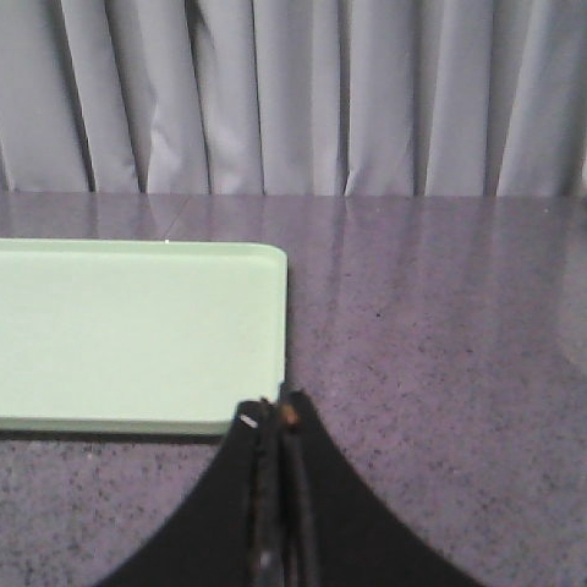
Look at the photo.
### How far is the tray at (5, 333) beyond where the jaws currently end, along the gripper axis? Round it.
Looks like 0.25 meters.

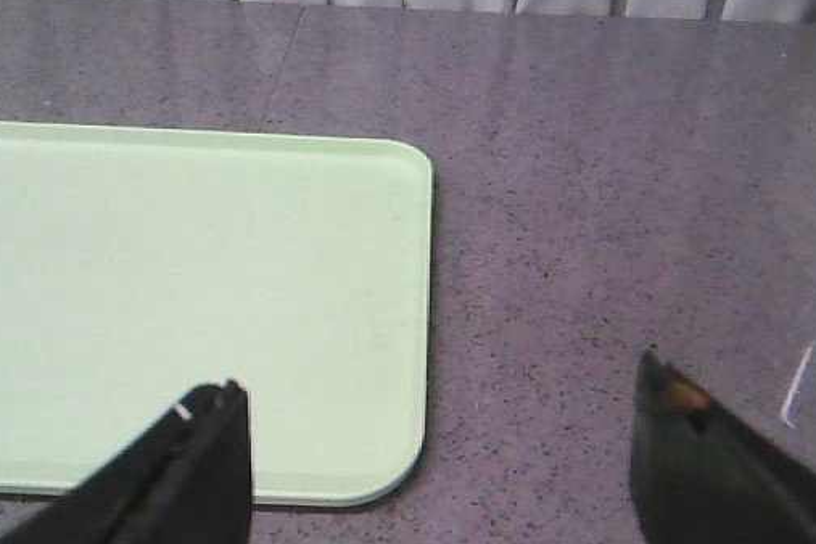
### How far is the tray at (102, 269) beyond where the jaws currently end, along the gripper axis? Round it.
Looks like 0.29 meters.

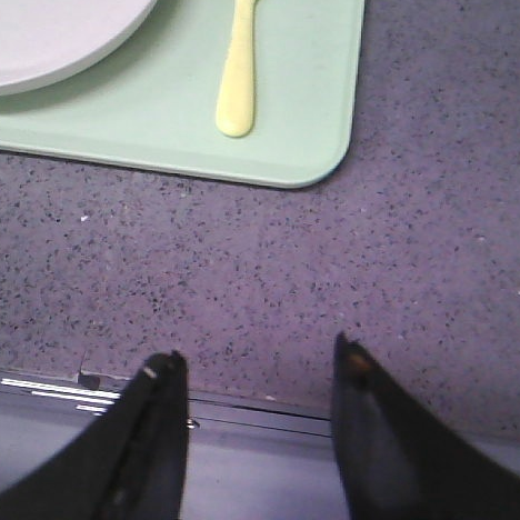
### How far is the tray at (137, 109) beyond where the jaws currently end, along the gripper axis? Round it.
Looks like 0.24 meters.

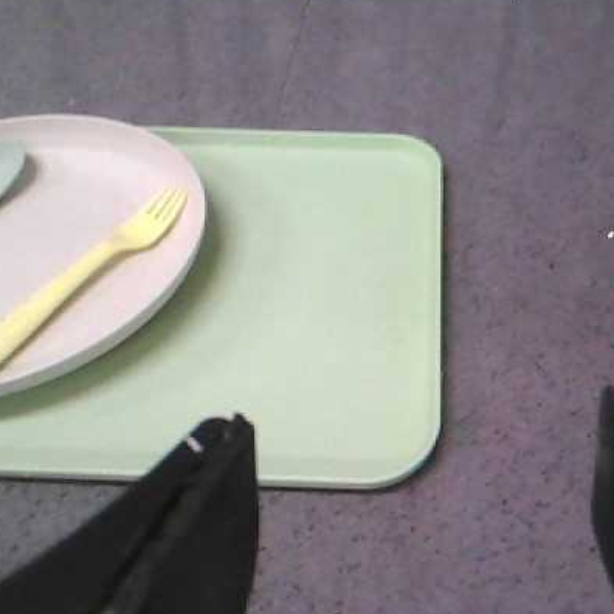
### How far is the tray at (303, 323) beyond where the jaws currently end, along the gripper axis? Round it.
Looks like 0.27 meters.

